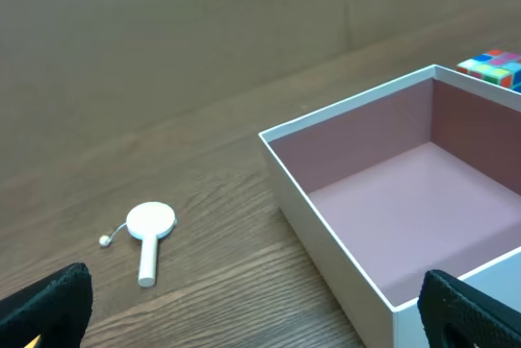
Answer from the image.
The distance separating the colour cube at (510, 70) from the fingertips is 39.2 cm.
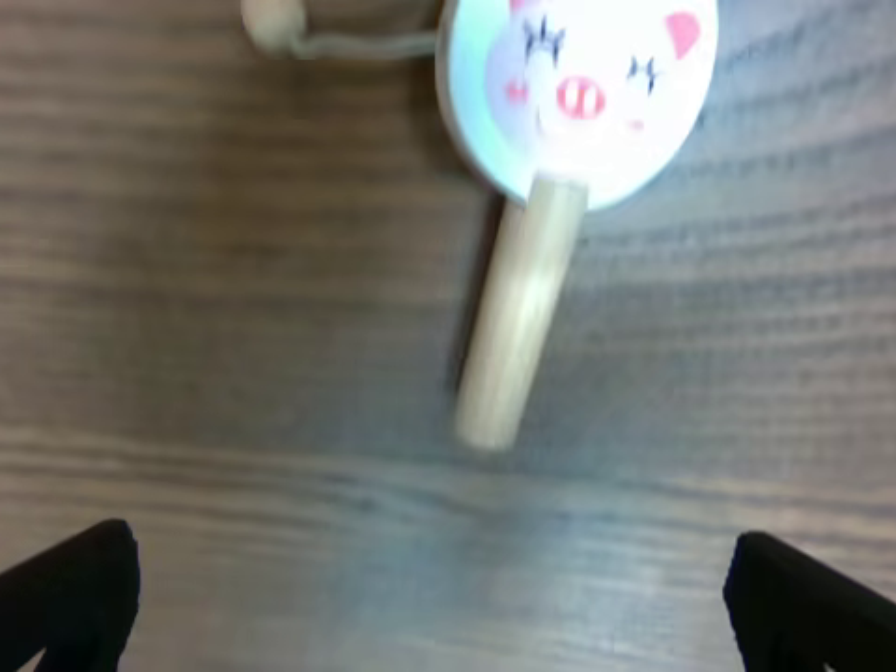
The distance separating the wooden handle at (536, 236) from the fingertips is 6.1 cm.
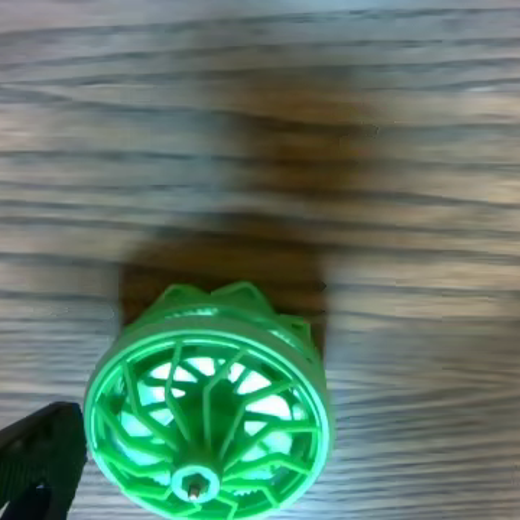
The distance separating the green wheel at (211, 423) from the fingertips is 1.8 cm.
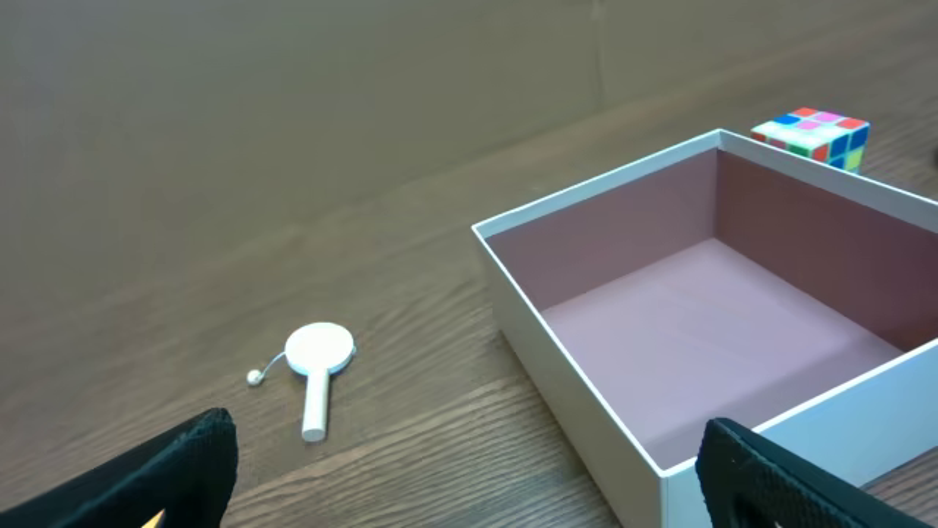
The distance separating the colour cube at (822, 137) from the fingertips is 39.2 cm.
